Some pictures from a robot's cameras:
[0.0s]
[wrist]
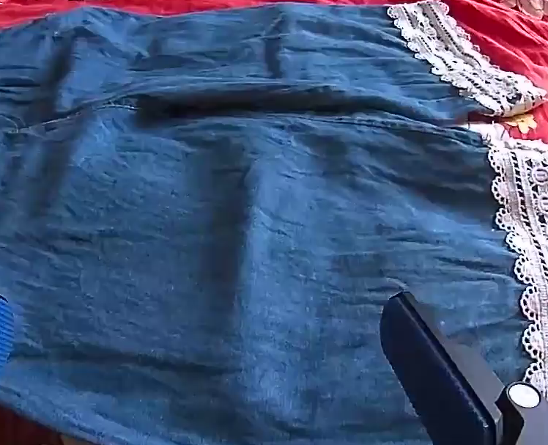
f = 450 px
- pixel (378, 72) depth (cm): 34.9
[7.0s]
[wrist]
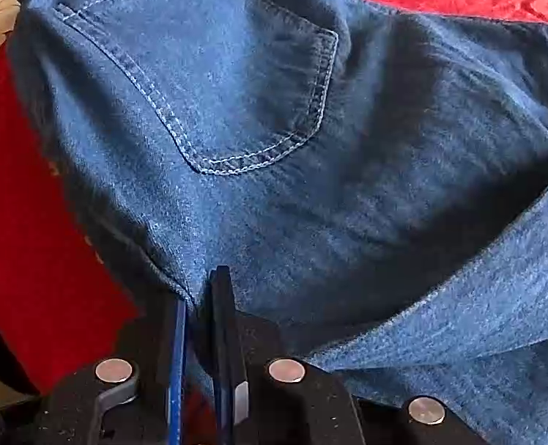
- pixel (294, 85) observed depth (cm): 17.8
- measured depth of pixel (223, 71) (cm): 17.2
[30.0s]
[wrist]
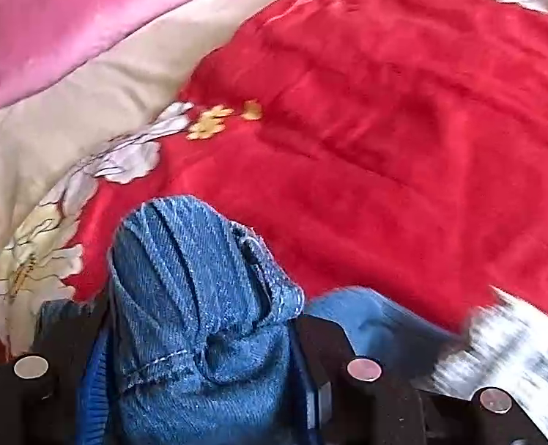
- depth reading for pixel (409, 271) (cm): 21.6
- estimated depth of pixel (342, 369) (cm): 8.7
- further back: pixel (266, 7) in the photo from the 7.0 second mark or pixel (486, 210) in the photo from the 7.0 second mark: pixel (266, 7) in the photo from the 7.0 second mark
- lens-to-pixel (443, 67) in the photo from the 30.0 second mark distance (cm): 27.6
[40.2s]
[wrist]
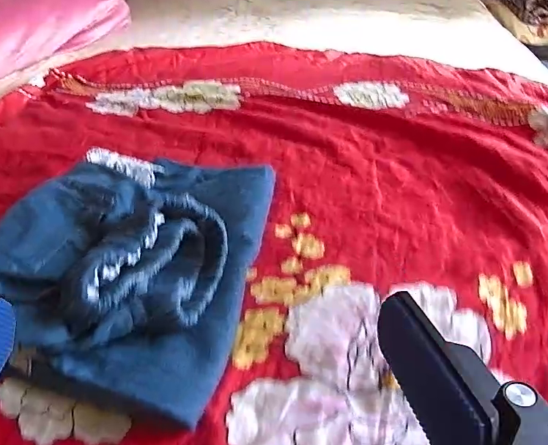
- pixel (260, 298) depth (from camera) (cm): 29.3
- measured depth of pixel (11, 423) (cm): 21.6
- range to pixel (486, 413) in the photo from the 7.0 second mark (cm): 12.0
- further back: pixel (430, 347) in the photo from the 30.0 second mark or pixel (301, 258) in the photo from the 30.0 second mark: pixel (301, 258) in the photo from the 30.0 second mark
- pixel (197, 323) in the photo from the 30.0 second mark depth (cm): 9.2
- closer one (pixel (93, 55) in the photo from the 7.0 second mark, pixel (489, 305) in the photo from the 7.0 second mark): pixel (489, 305) in the photo from the 7.0 second mark
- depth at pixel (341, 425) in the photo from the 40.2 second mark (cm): 22.8
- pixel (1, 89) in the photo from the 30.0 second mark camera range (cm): 59.1
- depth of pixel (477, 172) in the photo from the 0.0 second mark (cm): 25.0
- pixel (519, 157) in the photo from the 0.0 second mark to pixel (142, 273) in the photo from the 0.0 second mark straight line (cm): 23.0
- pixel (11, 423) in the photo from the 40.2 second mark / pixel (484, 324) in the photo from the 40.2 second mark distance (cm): 29.9
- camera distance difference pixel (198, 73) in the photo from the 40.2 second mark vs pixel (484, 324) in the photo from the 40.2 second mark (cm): 38.1
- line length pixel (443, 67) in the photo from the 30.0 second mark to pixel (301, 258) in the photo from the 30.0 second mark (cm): 15.9
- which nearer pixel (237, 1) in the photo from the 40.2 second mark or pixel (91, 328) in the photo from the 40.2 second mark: pixel (91, 328) in the photo from the 40.2 second mark
